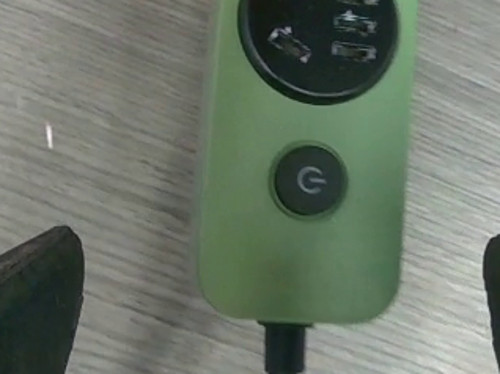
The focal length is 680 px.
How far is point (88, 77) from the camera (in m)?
0.194
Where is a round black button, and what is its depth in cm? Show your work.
Position in the image: (308, 172)
Edge pixels: (274, 180), (346, 180)
Size in the image = 346 − 274 = 72 px
True size ≈ 1.6 cm
Distance from the camera = focal length × true size ÷ size in the image = 680 × 1.6 ÷ 72 = 15.1 cm
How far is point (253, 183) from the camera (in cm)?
14.8
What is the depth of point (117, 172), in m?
0.196
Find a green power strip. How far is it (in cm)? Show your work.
Position in the image: (308, 93)
Edge pixels: (213, 45), (413, 59)
Size in the image = √((413 − 213)² + (59 − 45)²) = 200 px
True size ≈ 4.5 cm
Distance from the camera = focal length × true size ÷ size in the image = 680 × 4.5 ÷ 200 = 15.3 cm
